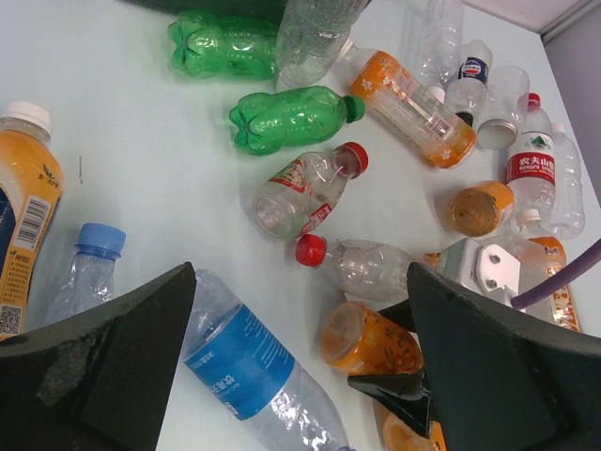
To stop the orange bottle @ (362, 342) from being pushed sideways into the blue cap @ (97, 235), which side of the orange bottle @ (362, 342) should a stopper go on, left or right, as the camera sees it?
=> left
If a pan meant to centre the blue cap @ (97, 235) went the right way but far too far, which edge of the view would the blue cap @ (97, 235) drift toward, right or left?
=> right
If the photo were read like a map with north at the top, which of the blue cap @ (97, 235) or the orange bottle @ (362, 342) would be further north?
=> the blue cap
